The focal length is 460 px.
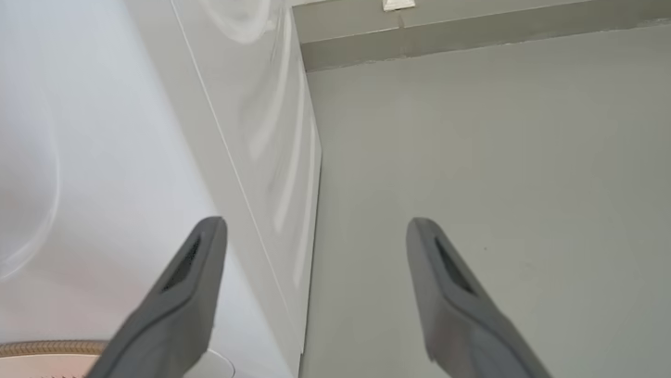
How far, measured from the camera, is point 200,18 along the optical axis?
31.4cm

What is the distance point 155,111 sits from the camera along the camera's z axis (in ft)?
0.855

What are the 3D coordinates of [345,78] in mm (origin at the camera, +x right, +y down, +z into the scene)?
(20, -261, 1088)

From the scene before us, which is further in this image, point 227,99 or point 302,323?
point 302,323

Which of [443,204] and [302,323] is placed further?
[443,204]

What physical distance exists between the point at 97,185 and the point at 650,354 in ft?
1.863

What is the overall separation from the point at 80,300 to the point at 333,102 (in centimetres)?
72.2

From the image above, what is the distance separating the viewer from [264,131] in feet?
1.494

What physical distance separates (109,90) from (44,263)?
194 mm

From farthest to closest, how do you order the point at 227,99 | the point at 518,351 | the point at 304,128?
the point at 304,128
the point at 227,99
the point at 518,351

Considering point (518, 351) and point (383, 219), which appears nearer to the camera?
point (518, 351)

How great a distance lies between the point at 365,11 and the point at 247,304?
983 mm

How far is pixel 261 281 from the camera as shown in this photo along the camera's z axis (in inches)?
15.90

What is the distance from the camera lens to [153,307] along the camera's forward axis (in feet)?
0.266

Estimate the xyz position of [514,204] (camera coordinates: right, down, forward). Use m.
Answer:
(0.264, 0.023, 0.699)

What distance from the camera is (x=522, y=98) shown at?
0.908m

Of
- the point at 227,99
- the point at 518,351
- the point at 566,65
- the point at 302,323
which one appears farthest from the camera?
the point at 566,65

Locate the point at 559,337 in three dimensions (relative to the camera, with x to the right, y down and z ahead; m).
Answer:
(0.253, 0.169, 0.533)

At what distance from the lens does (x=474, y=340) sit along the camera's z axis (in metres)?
0.075

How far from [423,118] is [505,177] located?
0.226m

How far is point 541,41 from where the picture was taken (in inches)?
42.03

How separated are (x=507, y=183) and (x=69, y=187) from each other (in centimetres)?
62.5

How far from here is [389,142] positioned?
86.3cm
